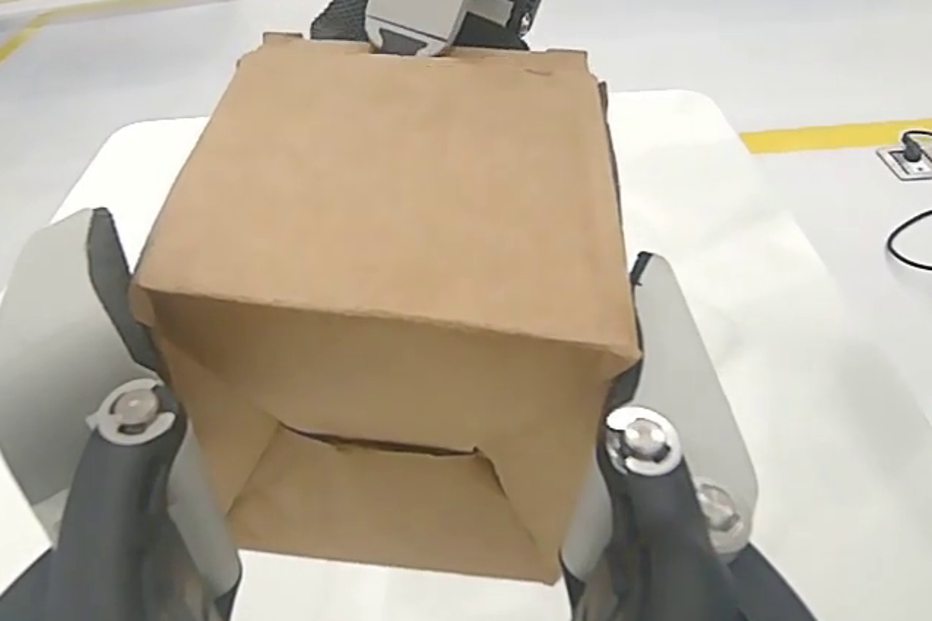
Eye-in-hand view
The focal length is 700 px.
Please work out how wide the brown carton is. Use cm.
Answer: It measures about 7.8 centimeters.
